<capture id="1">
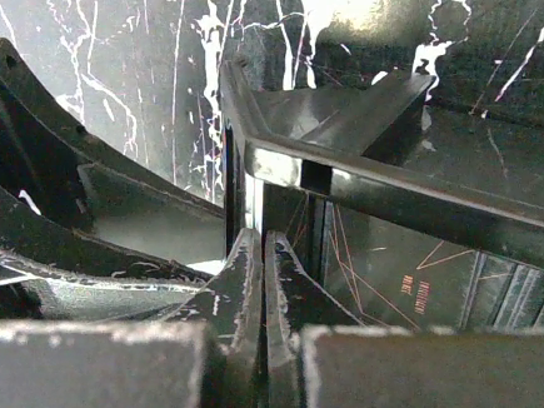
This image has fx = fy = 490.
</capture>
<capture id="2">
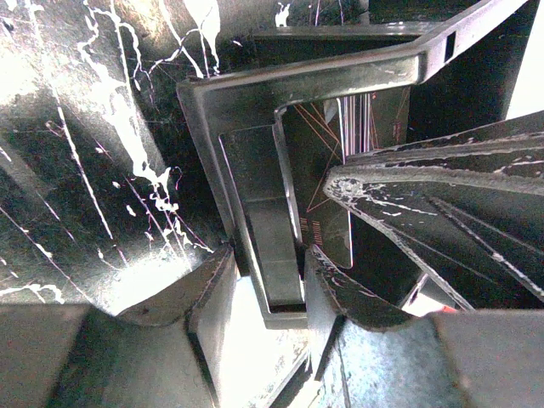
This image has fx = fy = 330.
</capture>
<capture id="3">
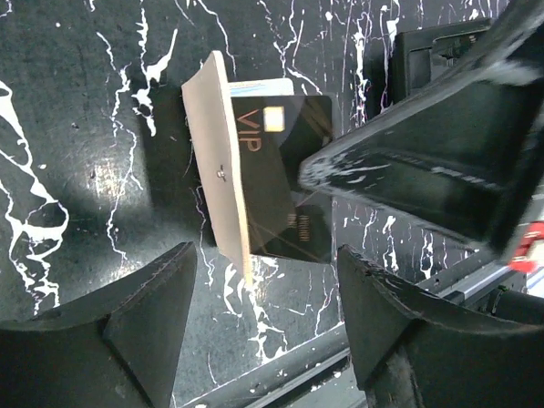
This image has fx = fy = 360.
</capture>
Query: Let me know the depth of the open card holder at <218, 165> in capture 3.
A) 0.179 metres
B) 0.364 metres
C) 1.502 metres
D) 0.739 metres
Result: A)
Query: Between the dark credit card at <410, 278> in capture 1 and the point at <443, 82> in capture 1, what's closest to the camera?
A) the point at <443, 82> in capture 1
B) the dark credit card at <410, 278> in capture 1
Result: A)
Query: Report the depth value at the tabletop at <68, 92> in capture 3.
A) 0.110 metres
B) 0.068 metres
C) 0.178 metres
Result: C)
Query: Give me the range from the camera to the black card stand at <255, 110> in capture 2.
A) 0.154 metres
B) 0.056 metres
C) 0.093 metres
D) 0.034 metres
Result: C)
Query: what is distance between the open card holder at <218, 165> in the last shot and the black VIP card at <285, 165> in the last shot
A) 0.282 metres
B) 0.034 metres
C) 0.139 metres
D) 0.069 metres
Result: B)
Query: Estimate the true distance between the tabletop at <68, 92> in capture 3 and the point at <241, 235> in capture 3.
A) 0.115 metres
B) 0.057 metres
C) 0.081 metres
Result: A)
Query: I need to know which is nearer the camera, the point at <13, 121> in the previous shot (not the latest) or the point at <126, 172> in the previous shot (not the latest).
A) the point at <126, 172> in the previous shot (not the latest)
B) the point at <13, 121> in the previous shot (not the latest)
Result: B)
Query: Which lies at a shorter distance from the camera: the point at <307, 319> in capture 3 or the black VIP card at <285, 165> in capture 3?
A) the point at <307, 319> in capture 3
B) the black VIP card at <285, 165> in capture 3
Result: B)
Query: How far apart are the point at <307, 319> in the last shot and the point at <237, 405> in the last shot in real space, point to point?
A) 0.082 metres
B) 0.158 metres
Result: A)
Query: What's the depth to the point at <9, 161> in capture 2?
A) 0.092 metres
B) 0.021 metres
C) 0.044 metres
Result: A)
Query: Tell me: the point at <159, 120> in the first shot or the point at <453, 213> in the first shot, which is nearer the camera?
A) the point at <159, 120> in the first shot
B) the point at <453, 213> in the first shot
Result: B)
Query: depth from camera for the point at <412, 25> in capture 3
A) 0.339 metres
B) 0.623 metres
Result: A)
